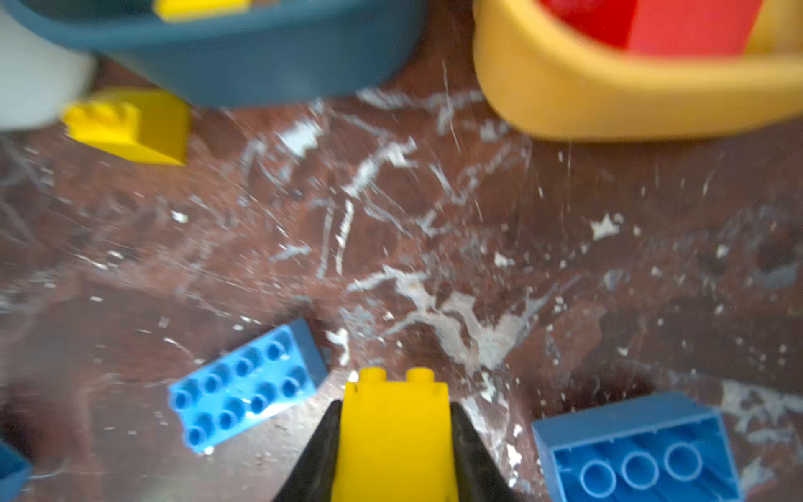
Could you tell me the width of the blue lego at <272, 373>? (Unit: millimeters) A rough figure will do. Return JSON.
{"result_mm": 32}
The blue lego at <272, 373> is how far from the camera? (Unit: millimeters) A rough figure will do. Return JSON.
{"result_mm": 127}
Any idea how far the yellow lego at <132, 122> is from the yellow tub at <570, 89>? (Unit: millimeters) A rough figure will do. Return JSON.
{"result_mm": 177}
